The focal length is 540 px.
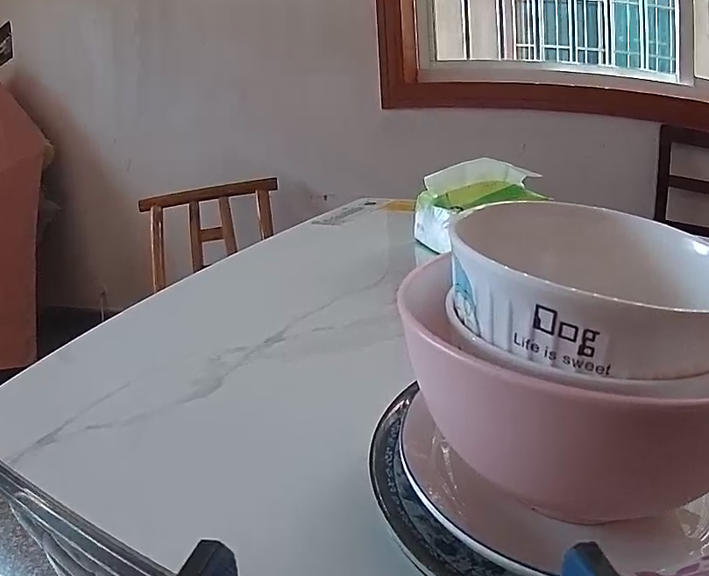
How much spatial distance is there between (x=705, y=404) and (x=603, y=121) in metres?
1.221

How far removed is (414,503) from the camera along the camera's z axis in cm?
18.5

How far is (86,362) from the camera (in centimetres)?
41.1

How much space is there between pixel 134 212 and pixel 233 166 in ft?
1.740

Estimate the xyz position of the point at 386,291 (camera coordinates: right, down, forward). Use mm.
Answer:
(29, 3, 488)

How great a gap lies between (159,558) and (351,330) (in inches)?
9.38

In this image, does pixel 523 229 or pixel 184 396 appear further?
pixel 184 396

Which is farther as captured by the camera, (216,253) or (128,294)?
(128,294)

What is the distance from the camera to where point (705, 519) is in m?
0.160

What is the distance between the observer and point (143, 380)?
0.371 metres

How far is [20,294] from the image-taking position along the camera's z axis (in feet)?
6.116

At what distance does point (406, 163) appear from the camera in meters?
1.412

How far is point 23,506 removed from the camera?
0.947 feet

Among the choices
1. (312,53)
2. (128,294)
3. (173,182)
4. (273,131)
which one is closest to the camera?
(312,53)

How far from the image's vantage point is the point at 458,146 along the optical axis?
1.334m

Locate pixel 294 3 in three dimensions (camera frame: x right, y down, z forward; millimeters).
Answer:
(-183, -830, 1392)

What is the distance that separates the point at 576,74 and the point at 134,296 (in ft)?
5.845

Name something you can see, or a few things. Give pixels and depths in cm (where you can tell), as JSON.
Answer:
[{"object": "table", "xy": [196, 391], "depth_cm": 34.8}, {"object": "white bowl", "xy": [599, 295]}, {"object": "pink bowl", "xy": [599, 417], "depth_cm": 12.1}]
